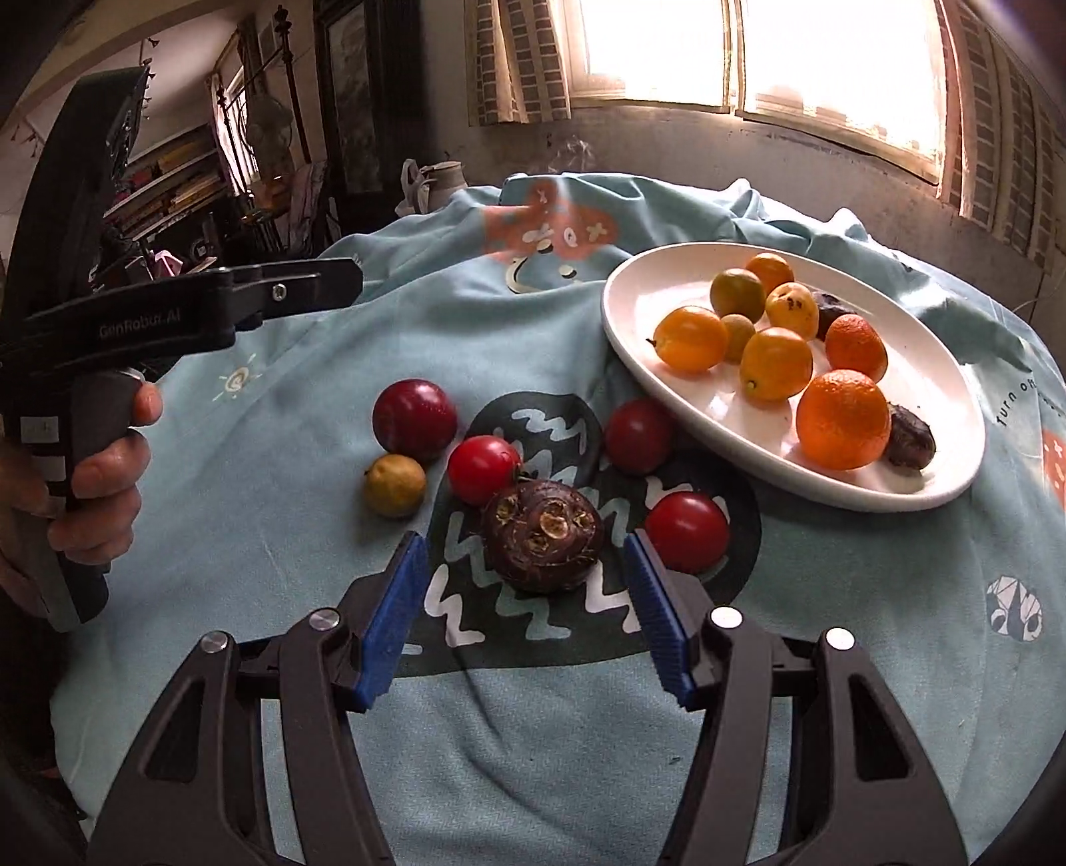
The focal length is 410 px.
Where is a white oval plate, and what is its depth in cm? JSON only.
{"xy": [657, 284], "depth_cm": 25.8}
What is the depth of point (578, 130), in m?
0.960
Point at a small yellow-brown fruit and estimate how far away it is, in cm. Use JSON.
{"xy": [395, 485], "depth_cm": 15.9}
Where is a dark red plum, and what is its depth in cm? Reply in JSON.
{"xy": [415, 418], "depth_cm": 17.3}
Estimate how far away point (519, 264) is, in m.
0.327
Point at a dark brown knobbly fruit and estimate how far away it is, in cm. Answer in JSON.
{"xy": [543, 537], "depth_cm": 13.5}
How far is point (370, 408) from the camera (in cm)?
21.8
